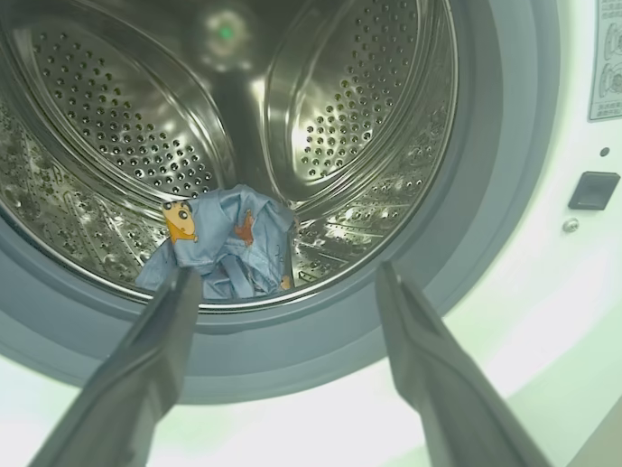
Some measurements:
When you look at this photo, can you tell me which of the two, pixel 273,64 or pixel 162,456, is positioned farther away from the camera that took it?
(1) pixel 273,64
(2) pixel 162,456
(1)
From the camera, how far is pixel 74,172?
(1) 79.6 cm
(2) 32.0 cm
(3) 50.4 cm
(3)
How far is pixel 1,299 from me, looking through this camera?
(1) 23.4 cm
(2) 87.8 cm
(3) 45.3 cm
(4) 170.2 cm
(1)
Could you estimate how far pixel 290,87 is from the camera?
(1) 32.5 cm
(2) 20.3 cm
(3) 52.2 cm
(3)
